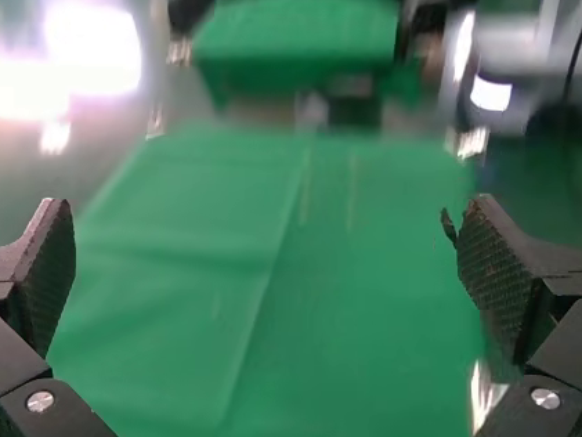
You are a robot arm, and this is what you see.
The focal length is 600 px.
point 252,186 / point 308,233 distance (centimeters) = 10.5
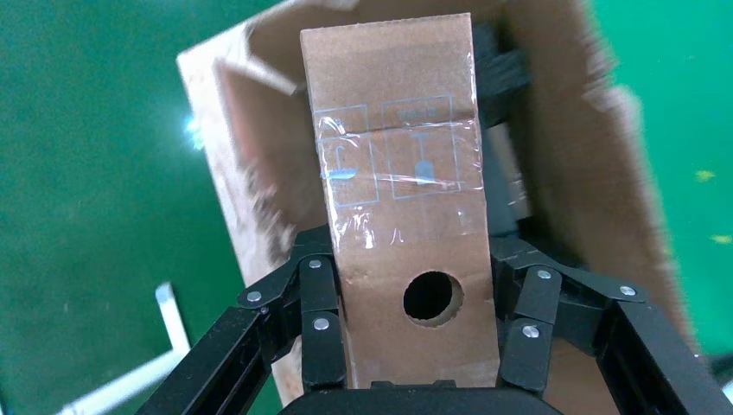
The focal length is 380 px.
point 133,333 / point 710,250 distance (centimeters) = 82.0
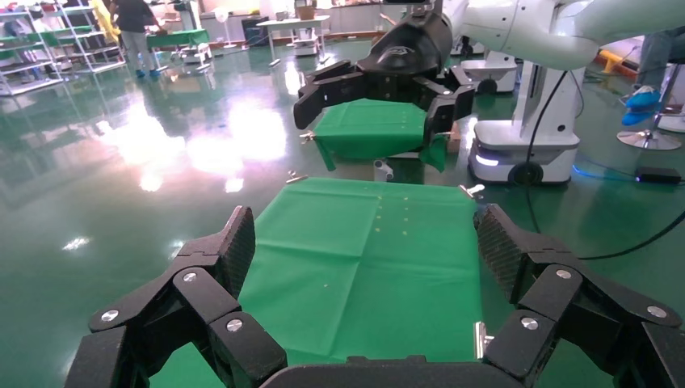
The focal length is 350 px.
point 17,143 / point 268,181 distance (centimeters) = 266.2
